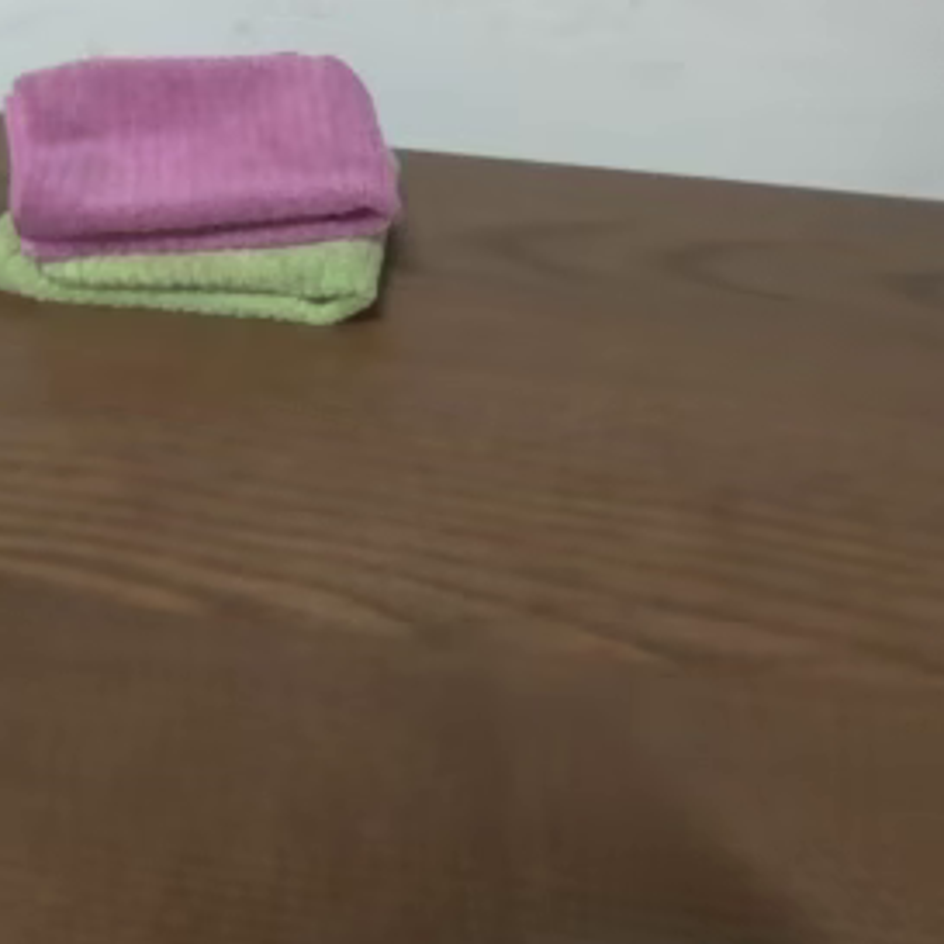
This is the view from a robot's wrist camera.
[request] In this picture, how far from the camera is the magenta cloth? Round it. Reply in plain English.
[reply] The magenta cloth sits about 47 centimeters away.
[request] Quick question, how long is the magenta cloth? Round it. Reply in plain English.
[reply] Best guess, 15 centimeters.
